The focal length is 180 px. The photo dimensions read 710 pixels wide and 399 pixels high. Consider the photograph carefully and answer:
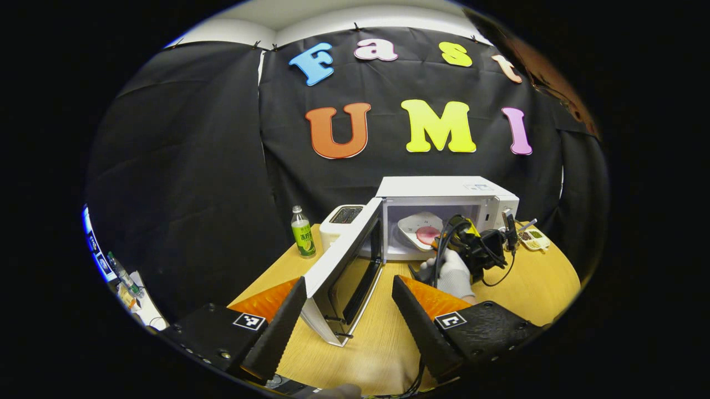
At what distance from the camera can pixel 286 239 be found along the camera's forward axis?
93.9 cm

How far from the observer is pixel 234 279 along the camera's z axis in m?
0.67

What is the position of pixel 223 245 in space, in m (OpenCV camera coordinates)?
(-0.613, 0.222, 0.636)

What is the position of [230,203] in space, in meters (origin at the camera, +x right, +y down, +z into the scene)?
(-0.564, 0.002, 0.661)

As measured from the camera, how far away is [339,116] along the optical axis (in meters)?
0.71

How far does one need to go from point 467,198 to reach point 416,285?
0.36 m

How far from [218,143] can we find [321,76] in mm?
600

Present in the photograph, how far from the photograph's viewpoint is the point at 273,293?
0.341 feet

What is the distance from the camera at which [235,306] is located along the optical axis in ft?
0.25

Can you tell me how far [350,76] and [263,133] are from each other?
53.4 cm

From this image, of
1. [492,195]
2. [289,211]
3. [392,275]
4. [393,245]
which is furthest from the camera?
[289,211]

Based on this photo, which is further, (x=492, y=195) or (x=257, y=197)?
(x=257, y=197)

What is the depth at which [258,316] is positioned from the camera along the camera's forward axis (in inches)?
2.86

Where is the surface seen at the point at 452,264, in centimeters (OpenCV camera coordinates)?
(15.1, 10.9, 23.1)

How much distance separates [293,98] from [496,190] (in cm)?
94.0

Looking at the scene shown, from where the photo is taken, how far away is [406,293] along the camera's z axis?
110 mm

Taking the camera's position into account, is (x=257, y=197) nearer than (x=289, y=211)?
Yes

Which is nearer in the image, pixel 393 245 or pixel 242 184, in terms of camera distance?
pixel 393 245

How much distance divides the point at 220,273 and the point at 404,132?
1.15 metres

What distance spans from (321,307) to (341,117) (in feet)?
2.61

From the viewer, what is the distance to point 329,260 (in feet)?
0.69

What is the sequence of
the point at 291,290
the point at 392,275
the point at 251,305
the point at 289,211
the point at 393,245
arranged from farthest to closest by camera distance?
1. the point at 289,211
2. the point at 393,245
3. the point at 392,275
4. the point at 291,290
5. the point at 251,305

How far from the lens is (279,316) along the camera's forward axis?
0.252ft
